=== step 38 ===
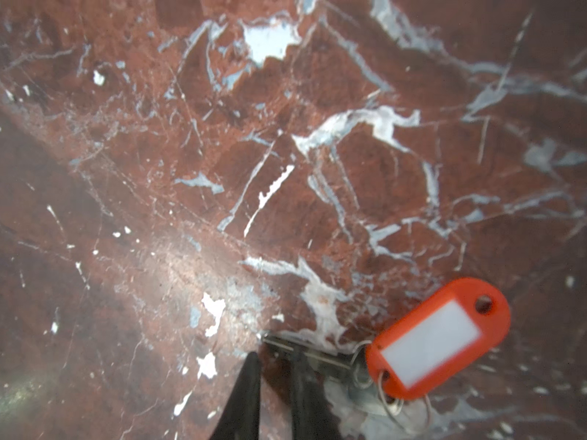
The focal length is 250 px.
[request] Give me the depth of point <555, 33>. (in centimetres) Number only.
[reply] 8.2
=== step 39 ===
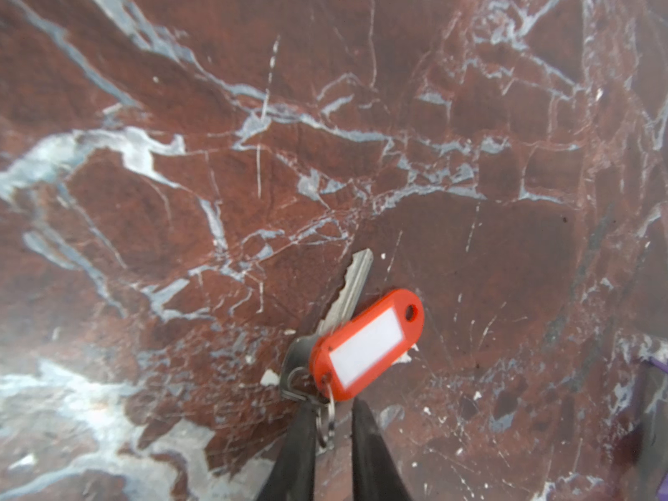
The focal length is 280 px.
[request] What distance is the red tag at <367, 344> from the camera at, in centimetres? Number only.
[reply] 9.5
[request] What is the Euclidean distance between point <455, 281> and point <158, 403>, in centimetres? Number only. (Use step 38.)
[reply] 13.1
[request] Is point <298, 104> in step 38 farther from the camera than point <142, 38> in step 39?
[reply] yes
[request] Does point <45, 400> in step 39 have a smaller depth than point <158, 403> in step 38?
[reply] yes
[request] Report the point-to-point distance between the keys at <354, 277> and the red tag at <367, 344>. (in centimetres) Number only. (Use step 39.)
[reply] 2.2
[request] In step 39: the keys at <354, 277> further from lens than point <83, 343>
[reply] yes
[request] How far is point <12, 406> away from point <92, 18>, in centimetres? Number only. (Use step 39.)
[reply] 8.9
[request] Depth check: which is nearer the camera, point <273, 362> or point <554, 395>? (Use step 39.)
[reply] point <273, 362>
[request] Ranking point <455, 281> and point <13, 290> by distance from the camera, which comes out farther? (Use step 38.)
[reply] point <13, 290>
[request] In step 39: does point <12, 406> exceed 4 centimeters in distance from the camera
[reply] yes
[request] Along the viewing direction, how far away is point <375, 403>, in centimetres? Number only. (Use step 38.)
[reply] 9.2
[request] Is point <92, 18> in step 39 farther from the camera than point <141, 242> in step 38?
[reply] no
